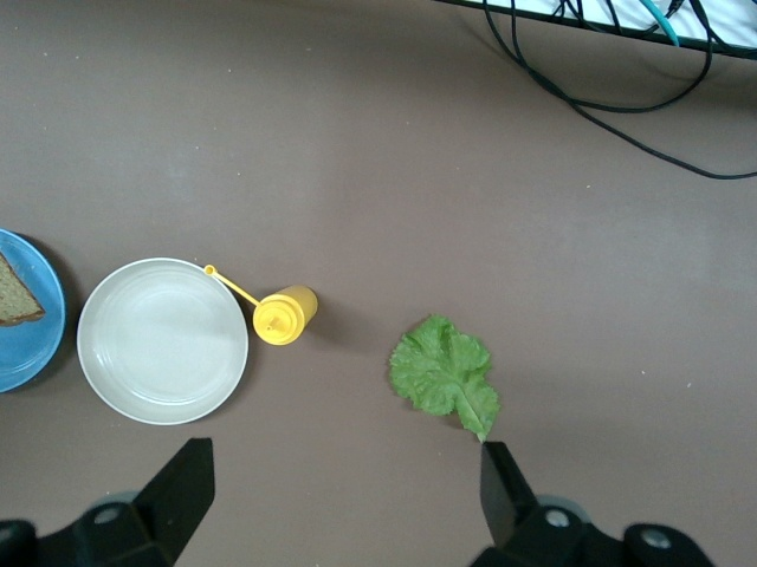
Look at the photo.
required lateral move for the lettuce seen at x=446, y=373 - right
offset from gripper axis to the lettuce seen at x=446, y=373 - right 0.095 m; down 0.096 m
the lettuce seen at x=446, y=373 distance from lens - 0.565 m
